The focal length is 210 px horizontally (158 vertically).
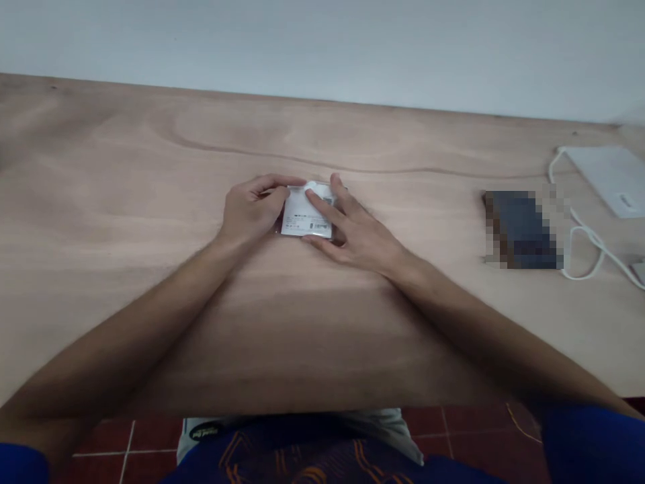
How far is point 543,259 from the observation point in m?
0.346

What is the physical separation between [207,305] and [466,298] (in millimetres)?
291

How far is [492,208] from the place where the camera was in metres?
0.380

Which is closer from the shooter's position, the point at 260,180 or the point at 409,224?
the point at 260,180

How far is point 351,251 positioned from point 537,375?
0.801 ft

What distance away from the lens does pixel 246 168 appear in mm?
306

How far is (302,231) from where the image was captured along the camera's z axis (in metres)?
0.279

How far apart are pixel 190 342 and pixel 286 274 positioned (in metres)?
0.144

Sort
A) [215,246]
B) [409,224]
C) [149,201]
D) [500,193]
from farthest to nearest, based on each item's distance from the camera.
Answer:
1. [500,193]
2. [409,224]
3. [149,201]
4. [215,246]

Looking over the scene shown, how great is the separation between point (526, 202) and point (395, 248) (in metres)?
0.283

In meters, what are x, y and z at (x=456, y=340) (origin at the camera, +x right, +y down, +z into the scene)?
(0.147, 0.146, 0.264)

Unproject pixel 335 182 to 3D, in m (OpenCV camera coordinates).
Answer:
(0.015, -0.100, 0.275)

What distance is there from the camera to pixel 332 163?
345 millimetres

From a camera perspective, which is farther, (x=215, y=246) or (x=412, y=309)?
(x=412, y=309)

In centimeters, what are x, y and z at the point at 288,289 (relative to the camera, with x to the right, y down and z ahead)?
(-4.3, 7.9, 26.1)

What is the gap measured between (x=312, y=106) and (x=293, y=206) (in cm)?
28.1

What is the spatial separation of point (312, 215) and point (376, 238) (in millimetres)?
88

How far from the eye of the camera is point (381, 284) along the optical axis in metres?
0.294

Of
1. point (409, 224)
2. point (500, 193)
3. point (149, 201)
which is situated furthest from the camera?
point (500, 193)

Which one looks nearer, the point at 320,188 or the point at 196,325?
the point at 196,325

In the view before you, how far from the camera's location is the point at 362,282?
288mm

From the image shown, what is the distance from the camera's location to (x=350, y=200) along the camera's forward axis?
0.877ft

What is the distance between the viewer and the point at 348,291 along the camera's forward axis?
0.917 ft
